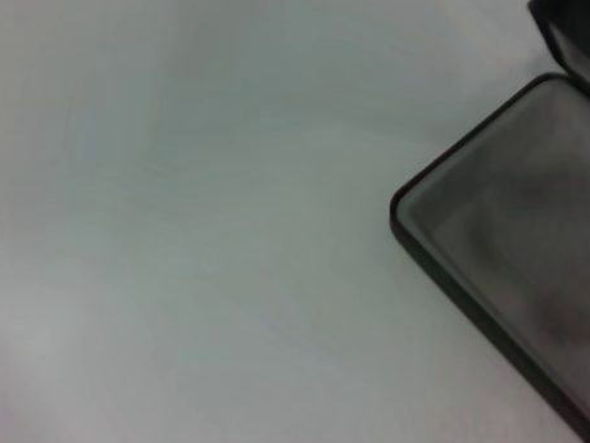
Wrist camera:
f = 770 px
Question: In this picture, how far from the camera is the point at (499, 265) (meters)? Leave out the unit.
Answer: 0.213

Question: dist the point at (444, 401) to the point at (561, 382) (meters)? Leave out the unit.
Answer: 0.030

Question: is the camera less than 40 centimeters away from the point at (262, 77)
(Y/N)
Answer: Y

